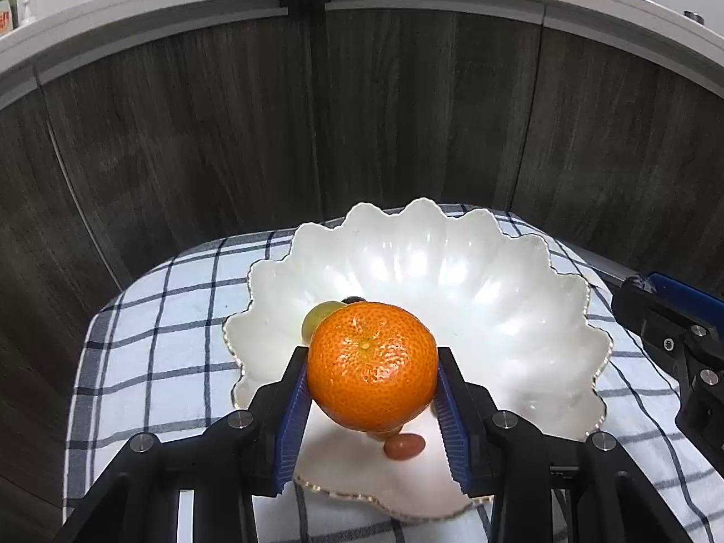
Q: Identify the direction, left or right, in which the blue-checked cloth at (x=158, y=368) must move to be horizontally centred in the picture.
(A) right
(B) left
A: A
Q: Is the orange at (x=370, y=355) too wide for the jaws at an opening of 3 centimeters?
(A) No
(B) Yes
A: B
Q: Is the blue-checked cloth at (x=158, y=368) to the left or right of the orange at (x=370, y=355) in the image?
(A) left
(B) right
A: A
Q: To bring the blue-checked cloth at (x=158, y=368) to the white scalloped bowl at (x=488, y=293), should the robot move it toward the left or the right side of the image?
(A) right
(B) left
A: A
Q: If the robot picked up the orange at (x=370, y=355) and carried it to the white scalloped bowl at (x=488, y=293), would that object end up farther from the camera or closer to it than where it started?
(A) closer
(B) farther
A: B
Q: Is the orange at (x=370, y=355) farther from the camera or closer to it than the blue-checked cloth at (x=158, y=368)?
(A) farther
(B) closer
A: B
